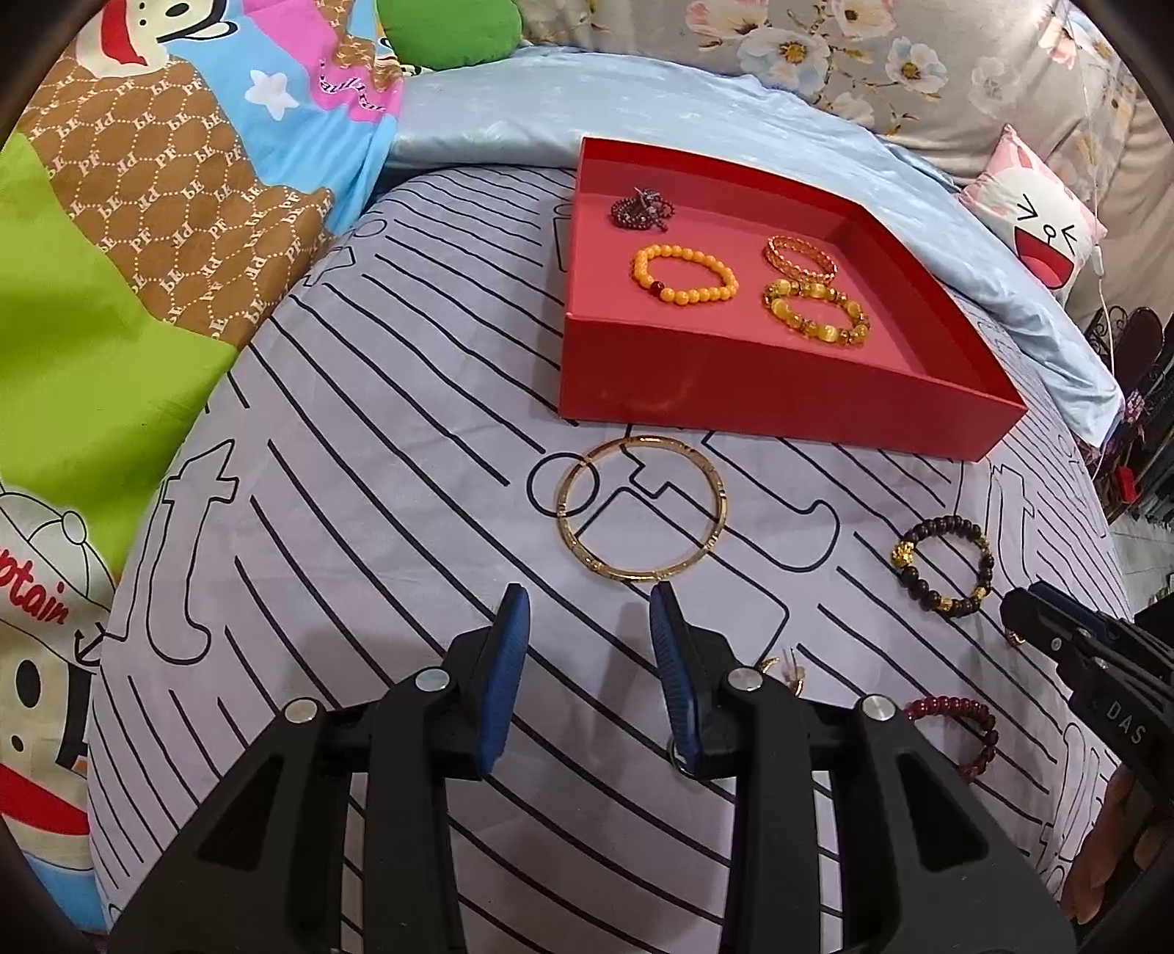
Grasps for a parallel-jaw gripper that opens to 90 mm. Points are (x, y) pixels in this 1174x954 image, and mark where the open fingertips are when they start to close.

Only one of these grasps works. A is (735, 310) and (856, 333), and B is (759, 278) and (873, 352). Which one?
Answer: B

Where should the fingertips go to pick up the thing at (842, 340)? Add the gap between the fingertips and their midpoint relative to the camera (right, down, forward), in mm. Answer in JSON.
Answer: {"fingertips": [[782, 278], [868, 357]], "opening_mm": 78, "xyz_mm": [148, -101, 241]}

